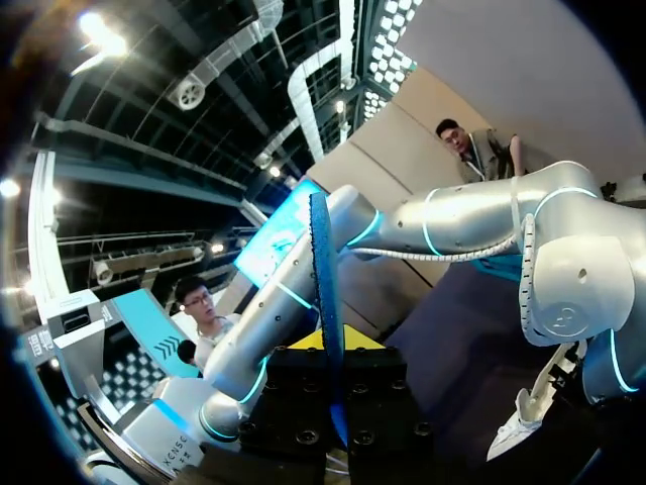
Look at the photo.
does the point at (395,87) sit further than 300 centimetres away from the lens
yes
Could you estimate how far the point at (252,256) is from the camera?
about 181.8 centimetres
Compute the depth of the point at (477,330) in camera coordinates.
about 52.1 centimetres
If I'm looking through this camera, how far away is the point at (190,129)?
about 351.8 centimetres
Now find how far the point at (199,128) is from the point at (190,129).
about 24.3 centimetres
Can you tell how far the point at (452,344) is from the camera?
about 57.9 centimetres
